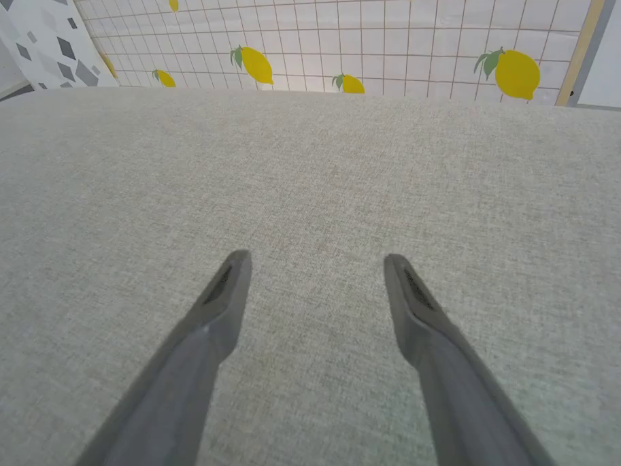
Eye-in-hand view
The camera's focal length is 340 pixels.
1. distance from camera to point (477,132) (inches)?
Roughly 8.2 inches.
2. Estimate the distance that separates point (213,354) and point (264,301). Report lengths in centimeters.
Roughly 5.1 centimeters.
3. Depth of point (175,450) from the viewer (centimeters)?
Roughly 6.0 centimeters.
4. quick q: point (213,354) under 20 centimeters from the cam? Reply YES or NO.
YES.
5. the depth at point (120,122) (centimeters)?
Roughly 28.4 centimeters.
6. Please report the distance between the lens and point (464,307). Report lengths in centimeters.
Roughly 11.8 centimeters.
